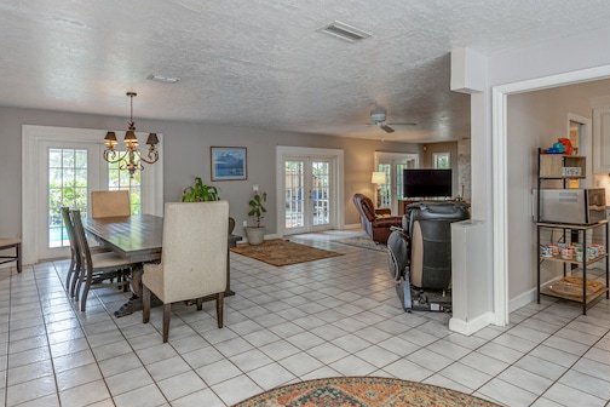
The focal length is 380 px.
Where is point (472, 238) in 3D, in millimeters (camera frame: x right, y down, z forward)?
(1312, 267, 3058)

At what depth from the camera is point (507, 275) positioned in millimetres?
3295

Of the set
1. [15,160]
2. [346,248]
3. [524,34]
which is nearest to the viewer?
[524,34]

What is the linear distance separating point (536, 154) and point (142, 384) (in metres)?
3.88

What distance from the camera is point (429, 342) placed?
9.46 feet

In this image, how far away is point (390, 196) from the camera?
410 inches

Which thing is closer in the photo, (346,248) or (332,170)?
(346,248)

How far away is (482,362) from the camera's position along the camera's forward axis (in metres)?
2.58

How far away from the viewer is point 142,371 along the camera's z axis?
2.39 meters

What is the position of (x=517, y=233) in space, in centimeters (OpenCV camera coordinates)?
(192, 26, 354)

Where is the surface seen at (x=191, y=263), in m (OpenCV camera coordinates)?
(-0.88, 0.46, 2.93)

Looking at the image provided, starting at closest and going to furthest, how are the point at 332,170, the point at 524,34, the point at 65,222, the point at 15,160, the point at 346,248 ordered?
the point at 524,34, the point at 65,222, the point at 15,160, the point at 346,248, the point at 332,170

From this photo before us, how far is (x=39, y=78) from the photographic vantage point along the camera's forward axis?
360 cm

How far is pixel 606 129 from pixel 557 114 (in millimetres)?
1265

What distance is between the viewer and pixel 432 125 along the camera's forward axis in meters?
7.23

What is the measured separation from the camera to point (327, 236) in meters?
8.06

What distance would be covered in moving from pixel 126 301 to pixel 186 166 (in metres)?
3.27

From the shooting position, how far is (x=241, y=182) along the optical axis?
737 centimetres

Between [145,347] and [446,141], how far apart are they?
9.64 metres

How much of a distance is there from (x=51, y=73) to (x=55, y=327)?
231cm

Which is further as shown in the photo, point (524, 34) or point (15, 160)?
point (15, 160)

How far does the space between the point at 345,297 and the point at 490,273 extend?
1.38 metres

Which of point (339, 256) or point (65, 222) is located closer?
point (65, 222)
